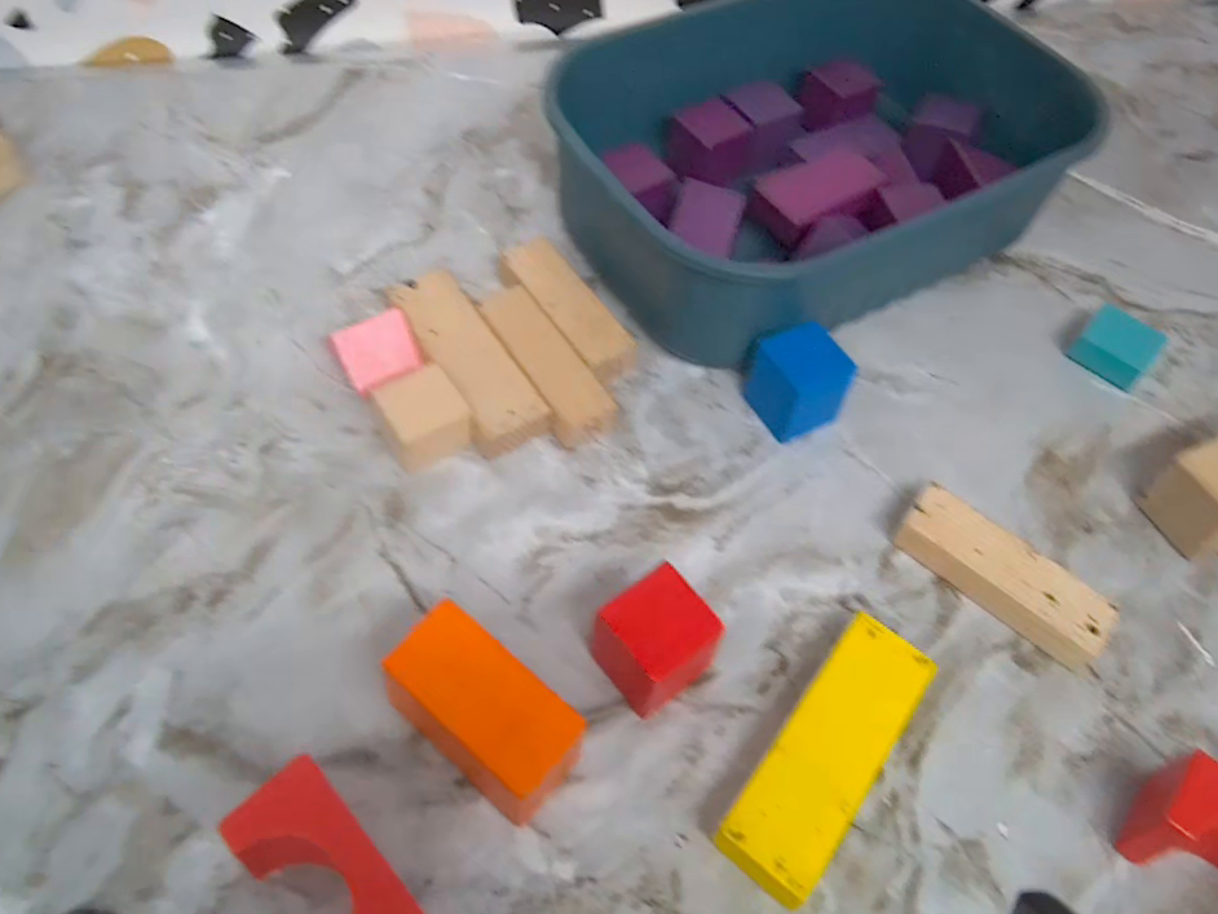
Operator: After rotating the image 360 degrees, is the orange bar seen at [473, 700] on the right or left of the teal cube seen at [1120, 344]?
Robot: Left.
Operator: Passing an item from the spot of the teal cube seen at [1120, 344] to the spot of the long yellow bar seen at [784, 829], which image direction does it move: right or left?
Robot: Left.
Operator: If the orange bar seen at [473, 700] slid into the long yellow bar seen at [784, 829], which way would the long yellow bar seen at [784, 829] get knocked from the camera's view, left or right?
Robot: Right.
